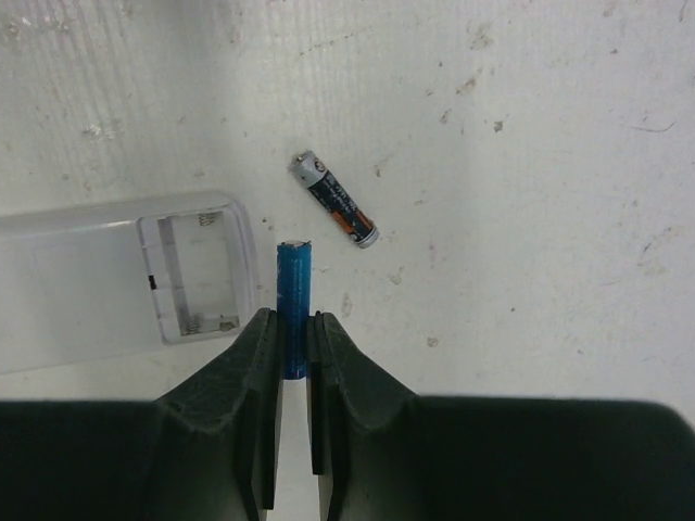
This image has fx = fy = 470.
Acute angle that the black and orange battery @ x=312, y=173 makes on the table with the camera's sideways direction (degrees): 51
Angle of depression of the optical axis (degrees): 66
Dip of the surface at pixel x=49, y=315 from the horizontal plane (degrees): 2
